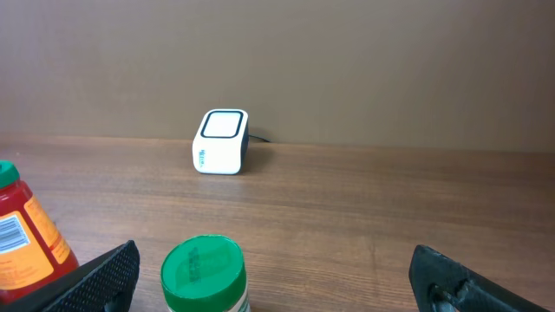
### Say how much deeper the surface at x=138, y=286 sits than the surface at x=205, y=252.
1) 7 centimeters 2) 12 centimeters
1)

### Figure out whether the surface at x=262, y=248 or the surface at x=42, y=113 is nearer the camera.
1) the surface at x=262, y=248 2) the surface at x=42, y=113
1)

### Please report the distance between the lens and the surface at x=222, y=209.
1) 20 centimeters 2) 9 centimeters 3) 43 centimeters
3)

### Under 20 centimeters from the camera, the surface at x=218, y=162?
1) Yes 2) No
2)

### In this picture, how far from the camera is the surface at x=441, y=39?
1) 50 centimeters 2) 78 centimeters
1)

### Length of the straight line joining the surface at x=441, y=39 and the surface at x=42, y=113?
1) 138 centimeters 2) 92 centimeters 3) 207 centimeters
2)

